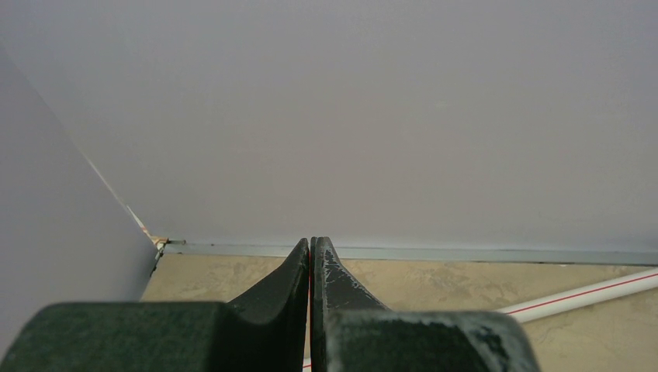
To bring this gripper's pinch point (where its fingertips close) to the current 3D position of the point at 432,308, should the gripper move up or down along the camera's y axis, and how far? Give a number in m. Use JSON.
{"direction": "down", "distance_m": 0.155}

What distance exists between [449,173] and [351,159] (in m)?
0.138

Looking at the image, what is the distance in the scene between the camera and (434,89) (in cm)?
37.0

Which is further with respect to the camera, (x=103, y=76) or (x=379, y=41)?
(x=103, y=76)

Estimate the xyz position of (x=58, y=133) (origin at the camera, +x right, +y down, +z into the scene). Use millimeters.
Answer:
(-372, -75, 444)

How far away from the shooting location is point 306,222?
0.561 metres

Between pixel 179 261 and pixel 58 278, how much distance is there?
0.582ft

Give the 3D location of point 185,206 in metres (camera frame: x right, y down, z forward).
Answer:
(-0.249, 0.029, 0.558)

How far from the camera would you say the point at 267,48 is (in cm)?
35.1

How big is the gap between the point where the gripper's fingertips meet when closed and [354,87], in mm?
269

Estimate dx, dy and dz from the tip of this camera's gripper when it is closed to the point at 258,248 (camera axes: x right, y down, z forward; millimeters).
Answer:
(-130, 82, 455)

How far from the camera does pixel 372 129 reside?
41.5 centimetres

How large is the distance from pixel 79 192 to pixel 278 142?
304 mm

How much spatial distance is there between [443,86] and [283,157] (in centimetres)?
22.4

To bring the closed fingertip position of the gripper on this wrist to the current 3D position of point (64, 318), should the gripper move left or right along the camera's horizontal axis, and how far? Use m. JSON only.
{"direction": "left", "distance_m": 0.018}

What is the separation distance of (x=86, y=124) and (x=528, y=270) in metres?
0.689

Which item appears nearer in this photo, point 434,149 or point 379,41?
point 379,41

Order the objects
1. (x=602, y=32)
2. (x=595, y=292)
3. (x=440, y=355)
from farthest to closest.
1. (x=595, y=292)
2. (x=602, y=32)
3. (x=440, y=355)

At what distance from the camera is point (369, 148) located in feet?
1.438

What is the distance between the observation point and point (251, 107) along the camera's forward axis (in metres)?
0.406

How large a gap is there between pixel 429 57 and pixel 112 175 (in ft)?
1.612

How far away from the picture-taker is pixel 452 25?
0.319m

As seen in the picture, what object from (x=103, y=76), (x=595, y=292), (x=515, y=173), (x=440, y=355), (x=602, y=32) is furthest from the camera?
(x=595, y=292)

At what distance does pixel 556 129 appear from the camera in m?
0.394

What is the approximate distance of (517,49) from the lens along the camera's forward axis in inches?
12.97

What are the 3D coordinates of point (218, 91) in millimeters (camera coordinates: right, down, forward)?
(-137, -116, 394)

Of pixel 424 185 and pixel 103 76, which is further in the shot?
pixel 424 185
